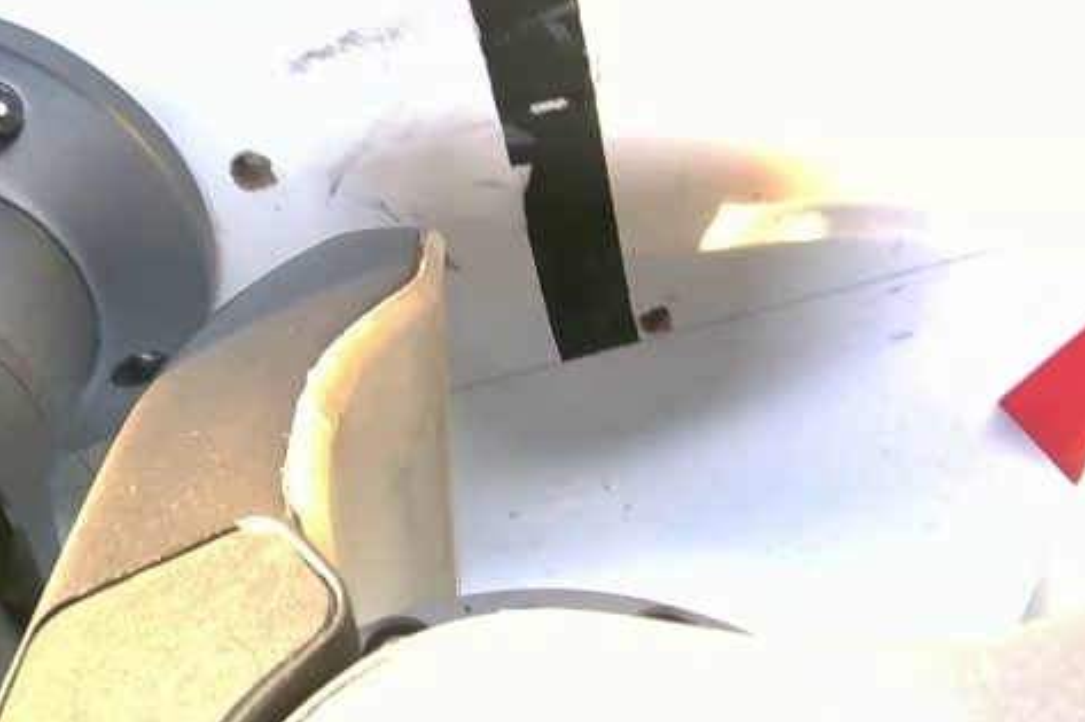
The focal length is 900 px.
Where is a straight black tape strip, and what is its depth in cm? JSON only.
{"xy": [540, 136], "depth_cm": 19.2}
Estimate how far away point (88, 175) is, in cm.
17.1
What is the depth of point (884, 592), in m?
0.30
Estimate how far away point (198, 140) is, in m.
0.18
